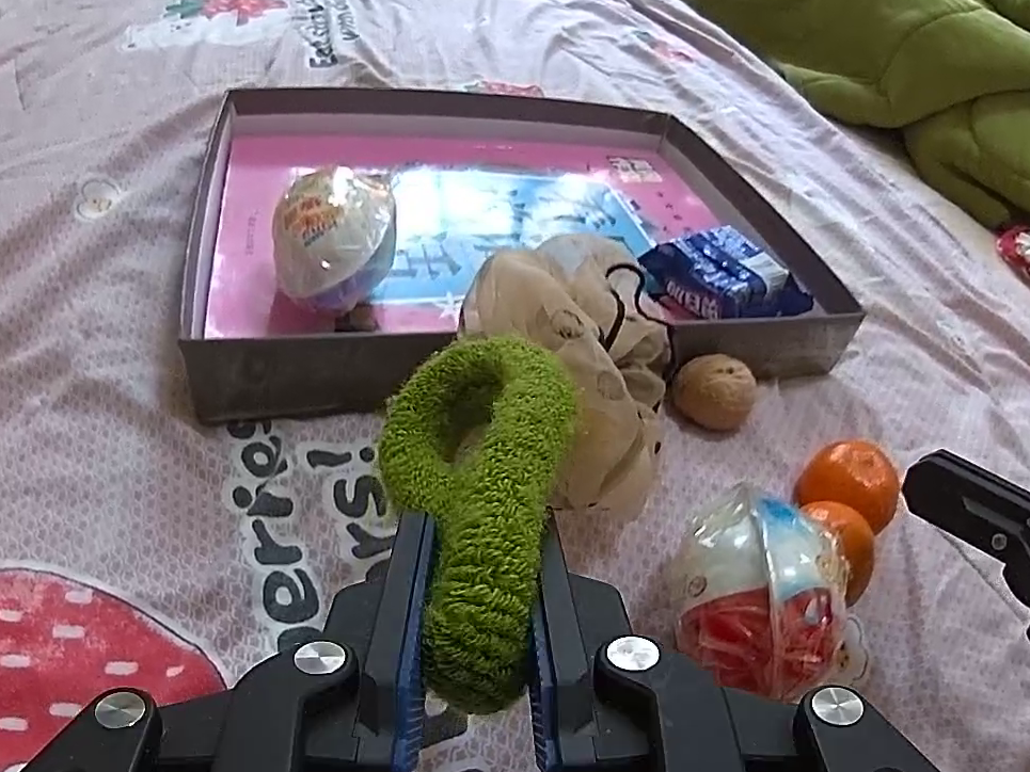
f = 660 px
Would a person facing the camera see the blue packet at (724, 273) to the right of the toy egg at (334, 246)? no
Is it false that the grey box at (238, 374) sits right of the photo's centre? yes
If the blue packet at (724, 273) is tapped gently on its left side as the camera sees it, so it shifts a bit, are the toy egg at (334, 246) and the blue packet at (724, 273) further apart or closer together afterwards? further apart
Which side edge of the image, right or left, would the grey box at (238, 374) reach first if pushed sideways along the shortest route out? left
